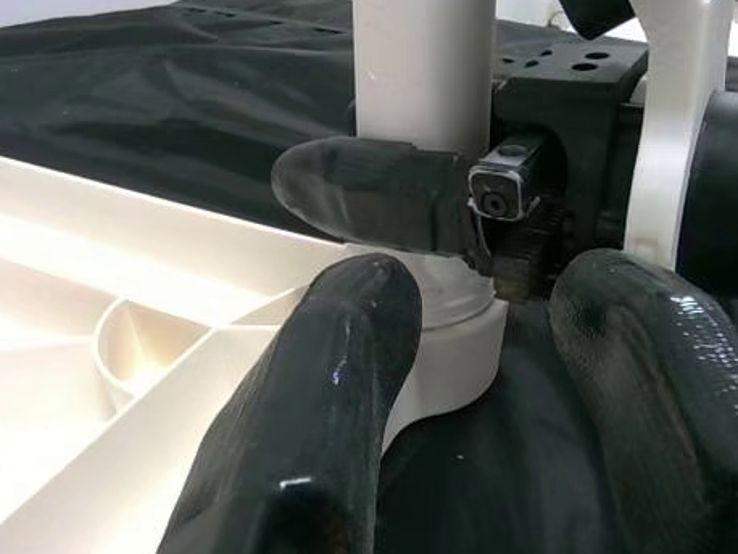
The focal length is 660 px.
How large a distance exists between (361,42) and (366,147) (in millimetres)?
27

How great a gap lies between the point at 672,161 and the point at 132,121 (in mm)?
355

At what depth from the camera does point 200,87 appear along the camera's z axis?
428mm

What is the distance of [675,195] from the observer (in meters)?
0.117

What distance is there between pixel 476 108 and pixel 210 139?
25.6 cm

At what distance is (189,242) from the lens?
0.837 feet

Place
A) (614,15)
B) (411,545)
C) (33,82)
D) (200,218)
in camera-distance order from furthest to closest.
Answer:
(33,82) > (200,218) > (411,545) > (614,15)

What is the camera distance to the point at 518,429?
0.670 feet

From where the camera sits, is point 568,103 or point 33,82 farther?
point 33,82

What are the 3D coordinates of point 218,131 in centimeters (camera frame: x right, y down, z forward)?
(-8.8, -8.6, 38.9)

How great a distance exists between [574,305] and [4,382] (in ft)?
0.596

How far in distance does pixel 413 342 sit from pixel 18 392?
5.99 inches

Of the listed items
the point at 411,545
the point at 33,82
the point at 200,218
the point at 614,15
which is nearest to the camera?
the point at 614,15

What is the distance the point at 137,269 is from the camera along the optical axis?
26.0 cm

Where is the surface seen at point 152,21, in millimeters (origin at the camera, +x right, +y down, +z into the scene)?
(-189, -223, 577)

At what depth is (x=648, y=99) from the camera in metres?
0.117

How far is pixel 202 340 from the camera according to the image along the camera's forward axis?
19.0cm

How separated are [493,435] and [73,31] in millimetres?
491

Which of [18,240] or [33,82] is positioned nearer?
[18,240]

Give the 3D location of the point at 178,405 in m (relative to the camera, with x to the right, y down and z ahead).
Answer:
(-0.050, 0.034, 0.180)

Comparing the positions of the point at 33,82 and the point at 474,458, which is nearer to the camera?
the point at 474,458

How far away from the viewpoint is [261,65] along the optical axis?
0.454 m

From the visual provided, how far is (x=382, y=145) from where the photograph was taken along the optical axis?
0.532ft
